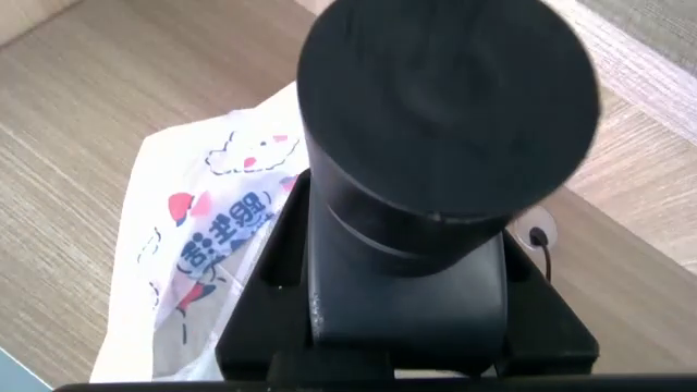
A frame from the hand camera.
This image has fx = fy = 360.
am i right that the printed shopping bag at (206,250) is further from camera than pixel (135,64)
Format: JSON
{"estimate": false}
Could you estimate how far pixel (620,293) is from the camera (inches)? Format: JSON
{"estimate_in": 16.8}
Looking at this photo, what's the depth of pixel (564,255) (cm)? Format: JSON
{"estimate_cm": 42.9}
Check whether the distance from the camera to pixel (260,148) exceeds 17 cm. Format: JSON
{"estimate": true}
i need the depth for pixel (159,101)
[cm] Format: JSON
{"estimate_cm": 38.8}
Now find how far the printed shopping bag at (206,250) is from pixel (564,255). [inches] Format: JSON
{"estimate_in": 16.1}
